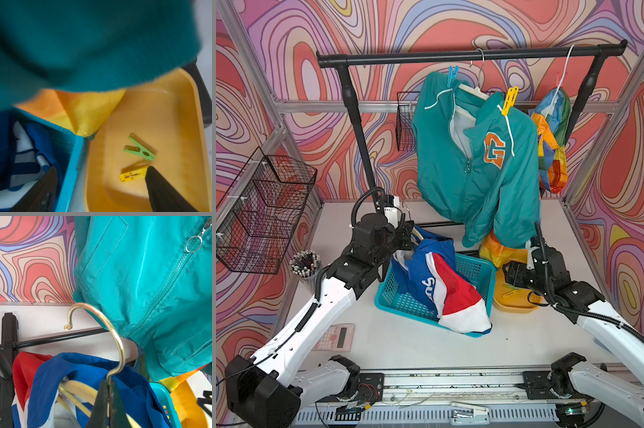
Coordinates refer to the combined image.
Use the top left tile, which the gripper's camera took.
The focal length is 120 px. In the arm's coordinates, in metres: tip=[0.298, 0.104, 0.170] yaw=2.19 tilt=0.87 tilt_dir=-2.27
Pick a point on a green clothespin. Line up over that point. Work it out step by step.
Green clothespin: at (140, 149)
Spot straight below the gripper: (125, 163)
Offset right in the picture ≈ 0.031 m
Offset up in the picture ≈ 0.023 m
Picture right, in the arm's axes = (cos(yaw), sin(yaw)) = (cos(2.19), sin(2.19)) = (-0.580, 0.814)
Picture up, in the arm's axes = (-sin(yaw), cos(yaw)) = (-0.814, -0.580)
Move = offset right * picture right + offset up * picture up = 0.031 * (-0.580, 0.814) + 0.023 * (-0.814, -0.580) = (-0.037, 0.012) m
Target = tip + move = (0.298, 0.104) + (-0.037, 0.012) = (0.261, 0.116) m
Length of the move = sqrt((-0.037)^2 + 0.012^2) = 0.039 m
Lined up before the move (within 0.02 m)? 0.039 >= 0.02, so no
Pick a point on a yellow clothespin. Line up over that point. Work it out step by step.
Yellow clothespin: at (132, 176)
Spot straight below the gripper: (125, 163)
Offset right in the picture ≈ 0.013 m
Offset up in the picture ≈ -0.019 m
Picture right, in the arm's axes = (cos(yaw), sin(yaw)) = (cos(2.19), sin(2.19)) = (-0.580, 0.814)
Picture up, in the arm's axes = (-sin(yaw), cos(yaw)) = (-0.814, -0.580)
Move = offset right * picture right + offset up * picture up = 0.013 * (-0.580, 0.814) + (-0.019) * (-0.814, -0.580) = (0.008, 0.022) m
Target = tip + move = (0.298, 0.104) + (0.008, 0.022) = (0.306, 0.126) m
Length of the move = sqrt(0.008^2 + 0.022^2) = 0.023 m
Lined up before the move (within 0.02 m)? 0.023 >= 0.02, so no
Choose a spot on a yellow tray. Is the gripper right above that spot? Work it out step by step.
Yellow tray: at (175, 113)
Spot straight below the gripper: (125, 163)
Offset right in the picture ≈ 0.104 m
Offset up in the picture ≈ 0.084 m
Picture right, in the arm's axes = (cos(yaw), sin(yaw)) = (cos(2.19), sin(2.19)) = (-0.580, 0.814)
Picture up, in the arm's axes = (-sin(yaw), cos(yaw)) = (-0.814, -0.580)
Move = offset right * picture right + offset up * picture up = 0.104 * (-0.580, 0.814) + 0.084 * (-0.814, -0.580) = (-0.129, 0.036) m
Target = tip + move = (0.298, 0.104) + (-0.129, 0.036) = (0.169, 0.140) m
Length of the move = sqrt((-0.129)^2 + 0.036^2) = 0.134 m
Lined up (within 0.02 m)? 0.134 >= 0.02, so no
